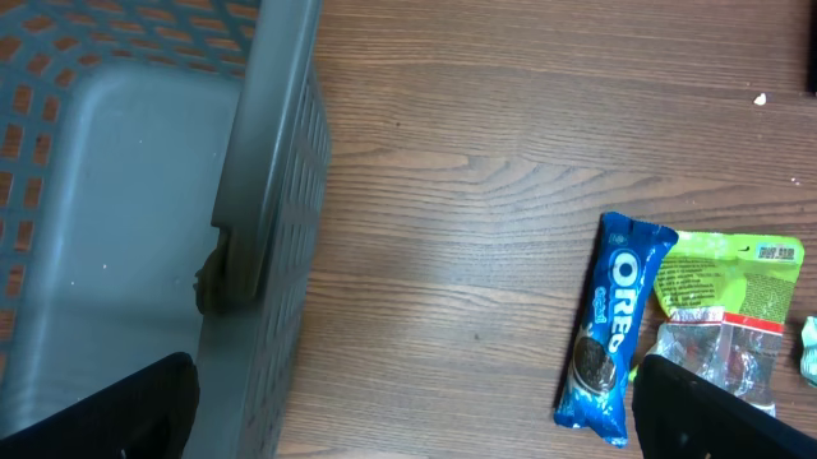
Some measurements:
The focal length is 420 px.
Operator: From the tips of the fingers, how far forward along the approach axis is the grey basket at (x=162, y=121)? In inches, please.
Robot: Around 12.5 inches forward.
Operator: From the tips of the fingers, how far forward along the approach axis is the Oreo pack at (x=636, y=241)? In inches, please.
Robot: Around 10.0 inches forward.
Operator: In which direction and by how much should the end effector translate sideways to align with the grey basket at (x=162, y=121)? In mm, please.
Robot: Estimate: 231 millimetres to the left.
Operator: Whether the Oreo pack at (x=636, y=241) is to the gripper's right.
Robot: yes
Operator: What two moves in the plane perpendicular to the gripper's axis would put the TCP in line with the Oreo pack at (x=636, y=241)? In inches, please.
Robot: You'd move 7.9 inches to the right and 3.8 inches down.
